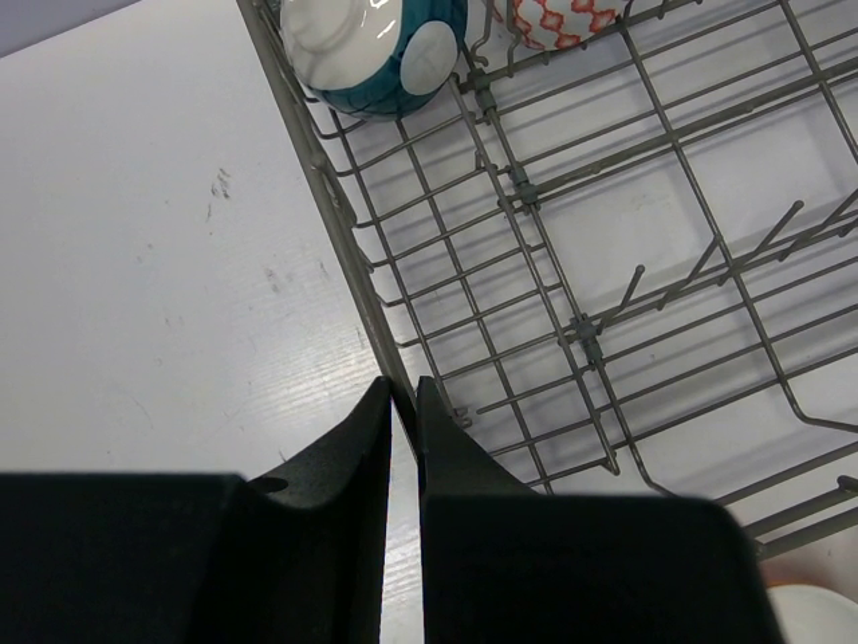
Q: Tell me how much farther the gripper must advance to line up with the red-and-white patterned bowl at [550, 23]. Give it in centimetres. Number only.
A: 26.1
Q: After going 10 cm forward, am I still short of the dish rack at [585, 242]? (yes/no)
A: yes
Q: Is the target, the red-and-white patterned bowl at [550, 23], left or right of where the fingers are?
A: right
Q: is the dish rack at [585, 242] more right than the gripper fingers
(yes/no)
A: yes
